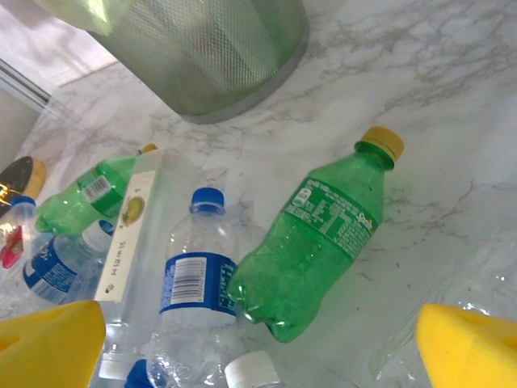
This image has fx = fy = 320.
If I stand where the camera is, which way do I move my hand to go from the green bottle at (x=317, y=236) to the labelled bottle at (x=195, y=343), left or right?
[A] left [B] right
A
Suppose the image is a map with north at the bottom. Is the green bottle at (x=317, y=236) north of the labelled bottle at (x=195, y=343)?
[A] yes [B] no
B
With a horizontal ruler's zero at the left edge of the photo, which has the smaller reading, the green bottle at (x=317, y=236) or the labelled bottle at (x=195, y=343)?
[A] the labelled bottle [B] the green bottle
A
